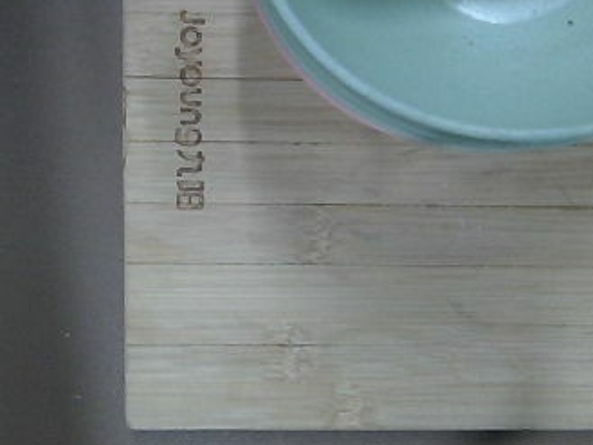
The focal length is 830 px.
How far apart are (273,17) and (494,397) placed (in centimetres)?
18.4

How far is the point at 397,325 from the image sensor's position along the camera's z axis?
0.32 m

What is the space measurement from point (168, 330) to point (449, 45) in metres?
0.14

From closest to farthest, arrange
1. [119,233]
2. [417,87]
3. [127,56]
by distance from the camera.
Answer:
[417,87] → [127,56] → [119,233]

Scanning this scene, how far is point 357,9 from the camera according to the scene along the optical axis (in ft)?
0.77

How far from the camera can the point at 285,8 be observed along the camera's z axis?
0.20 metres

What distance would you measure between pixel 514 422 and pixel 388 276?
7.6cm

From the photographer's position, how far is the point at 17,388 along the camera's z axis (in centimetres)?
31.9

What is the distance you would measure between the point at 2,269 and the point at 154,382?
73mm

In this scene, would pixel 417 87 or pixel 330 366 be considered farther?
pixel 330 366

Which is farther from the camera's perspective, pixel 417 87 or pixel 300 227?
pixel 300 227

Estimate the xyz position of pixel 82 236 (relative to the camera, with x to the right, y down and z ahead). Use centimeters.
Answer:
(-8.2, 0.6, 31.3)

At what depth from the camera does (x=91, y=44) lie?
30.4 centimetres

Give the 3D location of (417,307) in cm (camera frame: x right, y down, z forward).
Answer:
(4.4, 3.1, 31.6)

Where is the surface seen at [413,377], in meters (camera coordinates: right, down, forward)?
(0.044, 0.058, 0.320)

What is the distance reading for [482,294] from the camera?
318 millimetres

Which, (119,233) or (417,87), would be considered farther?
(119,233)

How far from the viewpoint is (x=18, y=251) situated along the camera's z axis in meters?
0.31

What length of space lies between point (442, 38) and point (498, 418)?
0.517ft

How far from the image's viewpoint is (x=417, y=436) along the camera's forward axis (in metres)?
0.34

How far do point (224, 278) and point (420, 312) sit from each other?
7.4cm

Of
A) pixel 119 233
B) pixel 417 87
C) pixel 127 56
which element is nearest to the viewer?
pixel 417 87

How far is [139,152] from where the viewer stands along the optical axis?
11.66 inches
